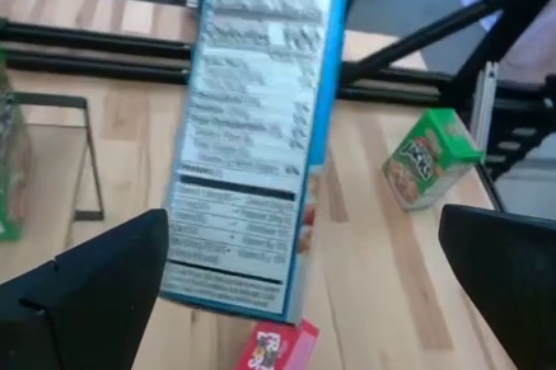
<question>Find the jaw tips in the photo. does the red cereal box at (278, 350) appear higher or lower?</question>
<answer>Lower.</answer>
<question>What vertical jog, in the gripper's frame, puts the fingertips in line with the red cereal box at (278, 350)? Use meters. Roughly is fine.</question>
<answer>Down 0.17 m.</answer>
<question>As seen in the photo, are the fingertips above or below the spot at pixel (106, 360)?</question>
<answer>Above.</answer>
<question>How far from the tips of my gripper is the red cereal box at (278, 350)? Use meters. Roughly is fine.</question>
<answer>0.21 m.</answer>
